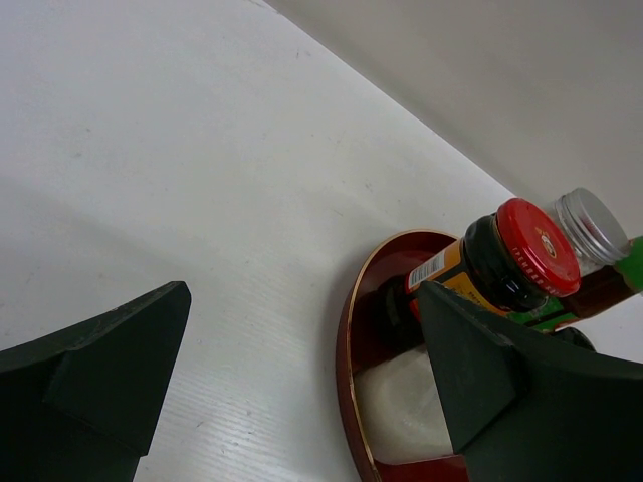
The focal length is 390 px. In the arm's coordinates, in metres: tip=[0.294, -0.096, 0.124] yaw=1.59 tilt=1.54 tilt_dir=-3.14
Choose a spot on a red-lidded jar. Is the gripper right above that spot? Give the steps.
Red-lidded jar: at (512, 260)
Going straight down, the gripper lands at: (198, 374)
Error right in the image: about 0.124 m
Error up in the image: about 0.050 m
Image right, in the arm's axes = (cos(yaw), sin(yaw)) = (cos(1.59), sin(1.59)) = (-0.019, 1.000)
Image up, in the arm's axes = (-sin(yaw), cos(yaw)) = (-1.000, -0.019)
Move = error right * image right + error up * image up = 0.124 * (-0.019, 1.000) + 0.050 * (-1.000, -0.019) = (-0.052, 0.123) m
New position = tip + move = (0.294, -0.096) + (-0.052, 0.123) = (0.242, 0.027) m
Distance to move = sqrt((-0.052)^2 + 0.123^2) = 0.134 m
Lined up (within 0.02 m)? 0.134 >= 0.02, so no
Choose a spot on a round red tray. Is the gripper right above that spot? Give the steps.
Round red tray: at (400, 253)
Going straight down, the gripper lands at: (198, 374)
Error right in the image: about 0.166 m
Error up in the image: about 0.145 m
Image right, in the arm's axes = (cos(yaw), sin(yaw)) = (cos(1.59), sin(1.59)) = (-0.019, 1.000)
Image up, in the arm's axes = (-sin(yaw), cos(yaw)) = (-1.000, -0.019)
Move = error right * image right + error up * image up = 0.166 * (-0.019, 1.000) + 0.145 * (-1.000, -0.019) = (-0.148, 0.163) m
New position = tip + move = (0.294, -0.096) + (-0.148, 0.163) = (0.146, 0.067) m
Distance to move = sqrt((-0.148)^2 + 0.163^2) = 0.220 m
Lined up (within 0.02 m)? 0.220 >= 0.02, so no
